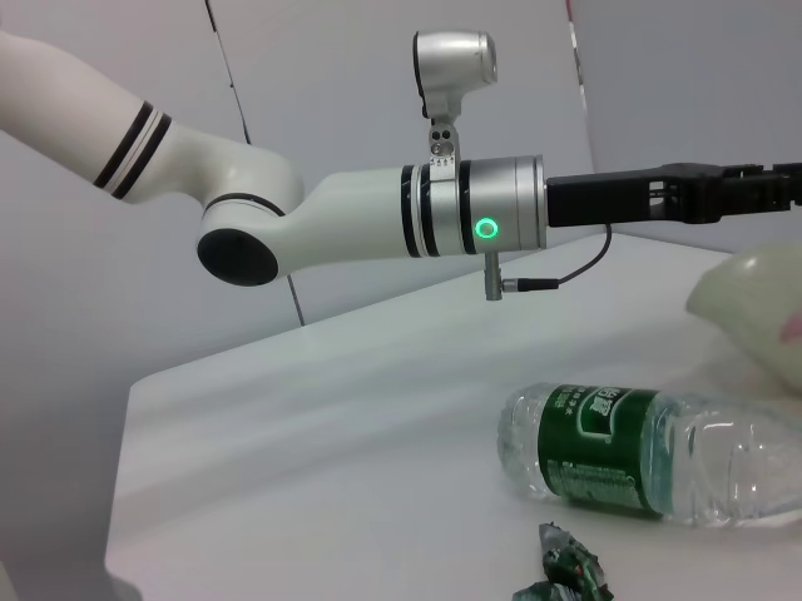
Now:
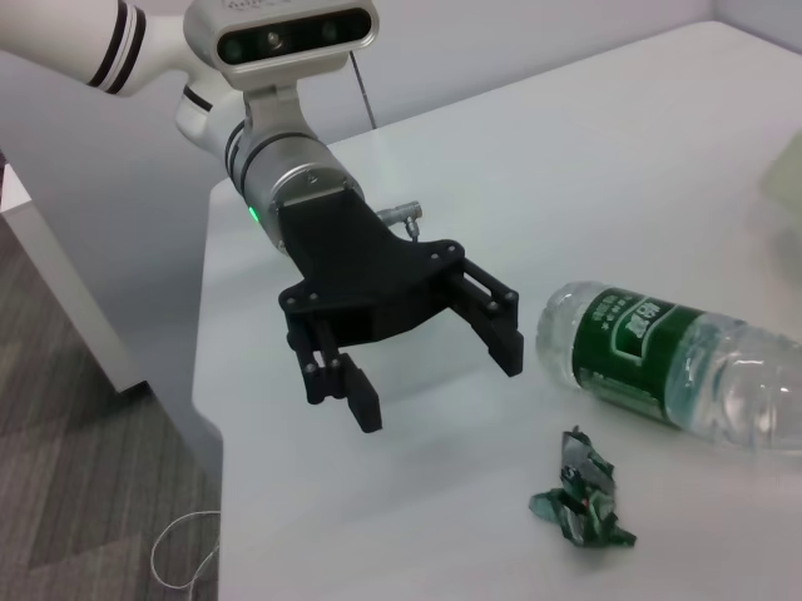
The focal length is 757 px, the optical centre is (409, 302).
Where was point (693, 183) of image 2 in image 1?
[618, 336]
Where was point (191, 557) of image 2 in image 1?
out of view
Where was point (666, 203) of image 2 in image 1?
[596, 352]
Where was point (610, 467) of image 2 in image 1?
[594, 556]
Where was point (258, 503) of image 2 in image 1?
out of view
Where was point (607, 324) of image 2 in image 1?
[570, 409]
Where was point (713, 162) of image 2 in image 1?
[633, 321]
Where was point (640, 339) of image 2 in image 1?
[607, 417]
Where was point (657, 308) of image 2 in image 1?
[617, 390]
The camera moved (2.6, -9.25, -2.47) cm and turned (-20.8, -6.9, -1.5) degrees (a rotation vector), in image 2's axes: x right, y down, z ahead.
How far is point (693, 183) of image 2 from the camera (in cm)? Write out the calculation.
In image 1: (618, 336)
Lens distortion: small
Without the rotation = (618, 336) rotated by (20.8, 6.9, 1.5) degrees = (738, 55)
Parallax in y = 55 - 183 = -128 px
Pixels from centre = 55 - 302 = -247 px
Depth = (focal length · move down - pixels from centre · move ahead) / parallax = (757 · (-9.25) - (-247) · (-2.47)) / (-128) = (-7002.25 - 610.09) / (-128) = -7612.34 / (-128) = 59.5 cm
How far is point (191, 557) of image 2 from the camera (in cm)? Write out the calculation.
In image 1: out of view, so can't triangulate
Estimated depth ≈ 144.3 cm
